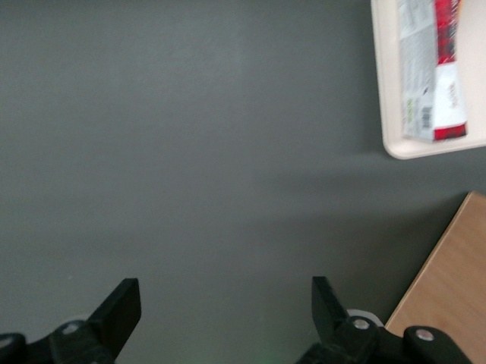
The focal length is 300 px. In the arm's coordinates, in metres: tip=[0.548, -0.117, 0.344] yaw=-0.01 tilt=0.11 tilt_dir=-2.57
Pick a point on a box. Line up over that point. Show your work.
Box: at (443, 68)
Going straight down, the gripper lands at: (255, 171)
Offset right in the picture ≈ 0.232 m
Offset up in the picture ≈ 0.144 m
Picture right, in the arm's axes = (cos(yaw), sin(yaw)) = (cos(-0.01), sin(-0.01)) = (1.000, -0.010)
Picture up, in the arm's axes = (-sin(yaw), cos(yaw)) = (0.010, 1.000)
Move = offset right × picture right + offset up × picture up = 0.232 × (1.000, -0.010) + 0.144 × (0.010, 1.000) = (0.233, 0.142) m
Target = tip + move = (0.548, -0.117) + (0.233, 0.142) = (0.781, 0.025) m
Length of the move = √(0.233² + 0.142²) = 0.273 m
Lined up already (within 0.02 m)? 0.273 ≥ 0.02, so no
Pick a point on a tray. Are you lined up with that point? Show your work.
Tray: at (390, 114)
Going straight down, the gripper lands at: (255, 171)
Offset right in the picture ≈ 0.208 m
Offset up in the picture ≈ 0.092 m
Picture right, in the arm's axes = (cos(yaw), sin(yaw)) = (cos(-0.01), sin(-0.01)) = (1.000, -0.010)
Picture up, in the arm's axes = (-sin(yaw), cos(yaw)) = (0.010, 1.000)
Move = offset right × picture right + offset up × picture up = 0.208 × (1.000, -0.010) + 0.092 × (0.010, 1.000) = (0.209, 0.090) m
Target = tip + move = (0.548, -0.117) + (0.209, 0.090) = (0.757, -0.027) m
Length of the move = √(0.209² + 0.090²) = 0.228 m
Lined up (within 0.02 m)? 0.228 ≥ 0.02, so no
